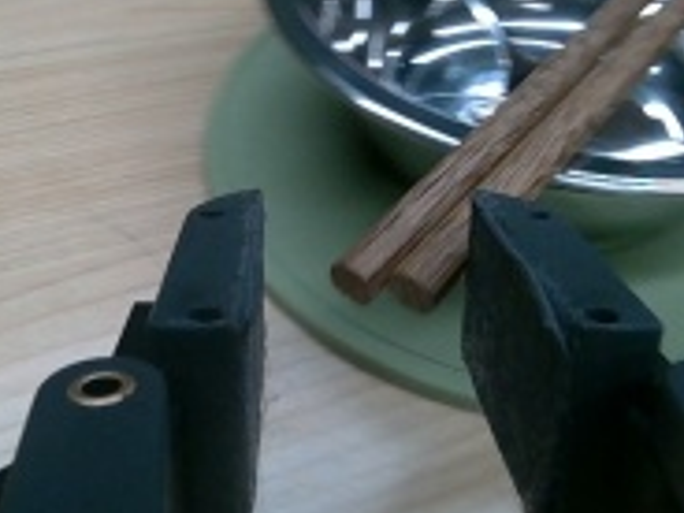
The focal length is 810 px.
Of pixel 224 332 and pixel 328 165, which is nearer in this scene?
pixel 224 332

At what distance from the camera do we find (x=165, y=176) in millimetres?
197

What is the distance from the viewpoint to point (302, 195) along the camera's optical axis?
0.189 metres

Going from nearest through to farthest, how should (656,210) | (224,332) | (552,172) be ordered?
(224,332), (552,172), (656,210)

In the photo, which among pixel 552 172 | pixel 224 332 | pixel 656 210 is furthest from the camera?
pixel 656 210

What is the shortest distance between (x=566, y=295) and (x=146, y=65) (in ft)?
0.569

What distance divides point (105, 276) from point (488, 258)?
10.6 centimetres

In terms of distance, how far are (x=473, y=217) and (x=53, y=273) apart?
0.111 meters

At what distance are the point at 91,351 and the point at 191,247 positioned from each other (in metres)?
0.085

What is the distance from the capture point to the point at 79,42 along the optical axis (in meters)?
0.228

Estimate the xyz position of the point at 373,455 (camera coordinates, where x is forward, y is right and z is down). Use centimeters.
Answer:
(15.4, 0.6, 3.7)

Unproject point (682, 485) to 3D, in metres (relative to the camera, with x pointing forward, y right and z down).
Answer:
(0.068, 0.027, 0.018)

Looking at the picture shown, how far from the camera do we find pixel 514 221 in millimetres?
95

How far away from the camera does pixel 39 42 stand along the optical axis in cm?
22.7

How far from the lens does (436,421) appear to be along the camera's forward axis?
0.521 ft

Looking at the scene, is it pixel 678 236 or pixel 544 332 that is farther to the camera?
pixel 678 236

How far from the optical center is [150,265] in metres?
0.178

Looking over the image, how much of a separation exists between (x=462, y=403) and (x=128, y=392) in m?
0.102

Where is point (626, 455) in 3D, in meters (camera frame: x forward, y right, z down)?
(0.078, 0.026, 0.018)

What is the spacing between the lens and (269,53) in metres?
0.223

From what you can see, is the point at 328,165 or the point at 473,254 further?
the point at 328,165

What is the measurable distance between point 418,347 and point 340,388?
0.018 m

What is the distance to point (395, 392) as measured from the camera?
0.162 metres
